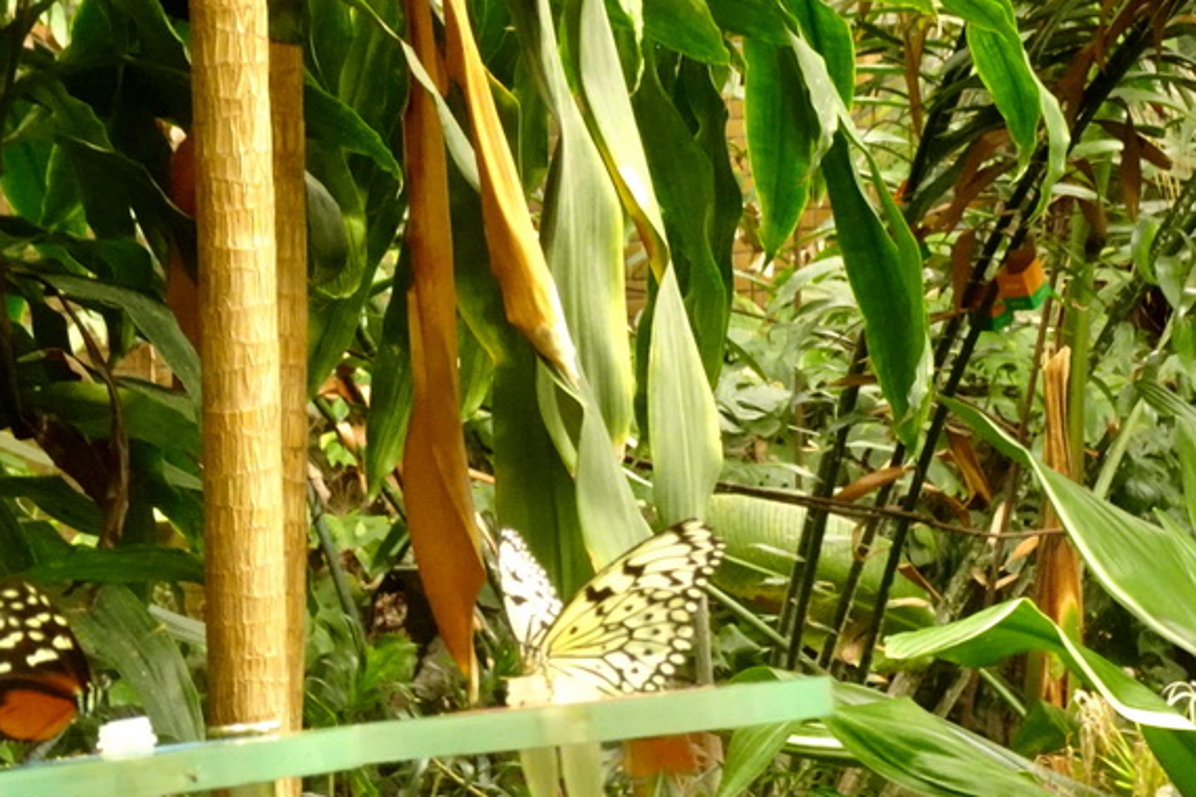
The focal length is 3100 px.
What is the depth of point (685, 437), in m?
1.25
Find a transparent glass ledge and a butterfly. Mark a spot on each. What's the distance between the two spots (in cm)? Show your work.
Transparent glass ledge: pixel (229, 764), depth: about 87.5 cm
Butterfly: pixel (607, 617), depth: about 95.2 cm
Offset across the image: about 12.4 cm
Depth offset = 95.2 - 87.5 = 7.7 cm
Straight-line distance = sqrt(offset across the image^2 + depth offset^2) = sqrt(12.4^2 + 7.7^2) = 14.6 cm
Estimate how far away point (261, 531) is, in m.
1.15
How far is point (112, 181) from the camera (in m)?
1.45
